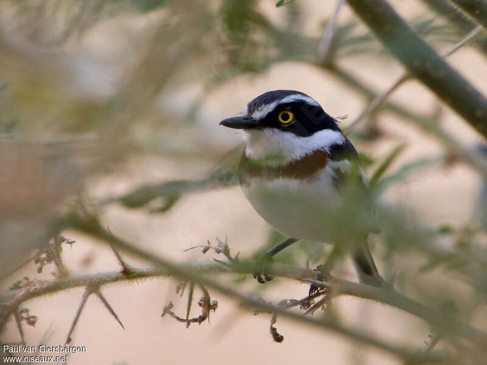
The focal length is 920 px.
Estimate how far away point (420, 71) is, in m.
0.26
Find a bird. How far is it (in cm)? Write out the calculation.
Pixel: (305, 179)
Edges: (260, 95), (366, 283)
Span in pixels = √((366 − 260)² + (283 − 95)²) = 216 px
Physical span ≈ 6.8 cm
Depth = focal length × physical span ÷ span in pixels = 920 × 6.8 ÷ 216 = 29.0 cm
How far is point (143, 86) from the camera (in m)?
0.17
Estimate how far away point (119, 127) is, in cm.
16.7
